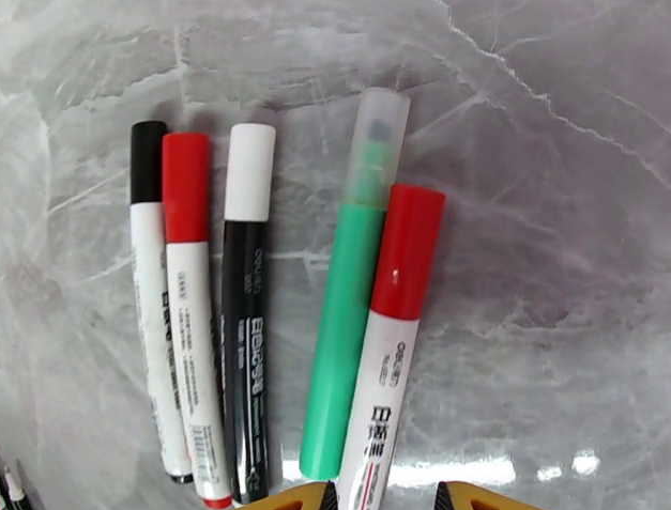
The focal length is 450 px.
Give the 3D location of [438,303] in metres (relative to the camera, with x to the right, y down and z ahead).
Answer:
(0.032, 0.015, 0.140)

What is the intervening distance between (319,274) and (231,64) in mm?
85

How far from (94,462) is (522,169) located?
0.246 m

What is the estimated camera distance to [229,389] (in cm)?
14.8

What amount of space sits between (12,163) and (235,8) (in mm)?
164

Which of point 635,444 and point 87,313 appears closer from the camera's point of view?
point 635,444

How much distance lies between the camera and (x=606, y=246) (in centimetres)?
12.2

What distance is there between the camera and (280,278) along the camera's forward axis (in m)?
0.155

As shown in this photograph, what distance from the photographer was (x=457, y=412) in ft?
0.460

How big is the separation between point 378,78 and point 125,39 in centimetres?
12.4

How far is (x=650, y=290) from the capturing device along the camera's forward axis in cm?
11.8

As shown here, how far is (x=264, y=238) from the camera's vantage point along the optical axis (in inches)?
5.83

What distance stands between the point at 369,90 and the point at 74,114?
0.150 m

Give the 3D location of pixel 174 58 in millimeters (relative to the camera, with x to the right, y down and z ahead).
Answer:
(-68, -80, 164)

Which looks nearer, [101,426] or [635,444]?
[635,444]

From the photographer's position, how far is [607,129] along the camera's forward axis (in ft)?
0.391

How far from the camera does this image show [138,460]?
187 millimetres

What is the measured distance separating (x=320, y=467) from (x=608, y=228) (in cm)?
12.3

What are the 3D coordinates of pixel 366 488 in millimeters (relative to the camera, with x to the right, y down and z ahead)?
(9, 77, 136)

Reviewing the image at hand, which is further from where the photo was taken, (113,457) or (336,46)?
(113,457)

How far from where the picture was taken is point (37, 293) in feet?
0.659

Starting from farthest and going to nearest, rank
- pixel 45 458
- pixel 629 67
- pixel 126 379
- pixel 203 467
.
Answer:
pixel 45 458
pixel 126 379
pixel 203 467
pixel 629 67

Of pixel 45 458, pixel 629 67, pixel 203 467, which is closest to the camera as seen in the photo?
pixel 629 67
